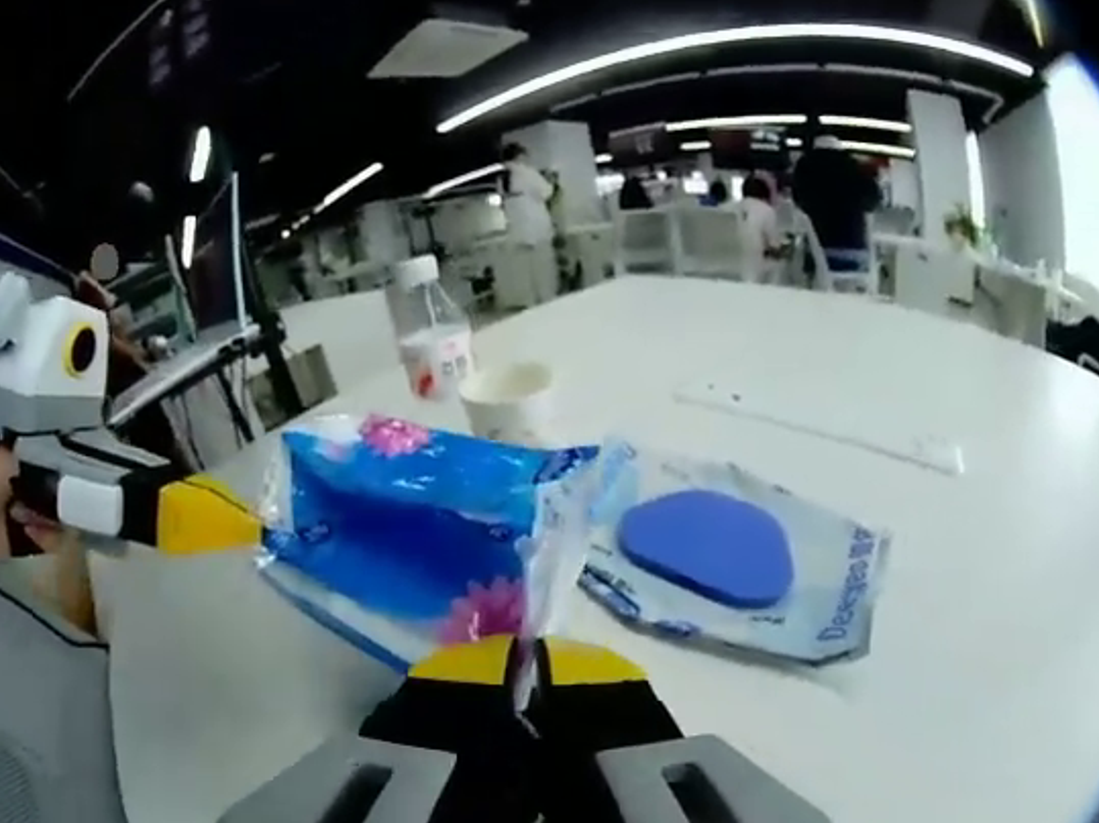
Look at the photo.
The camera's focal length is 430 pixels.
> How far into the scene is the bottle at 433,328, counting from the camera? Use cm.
32 centimeters
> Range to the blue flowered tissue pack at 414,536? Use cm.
15 centimeters
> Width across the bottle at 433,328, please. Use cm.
6 centimeters
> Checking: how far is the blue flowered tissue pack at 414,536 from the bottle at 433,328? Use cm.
21 centimeters
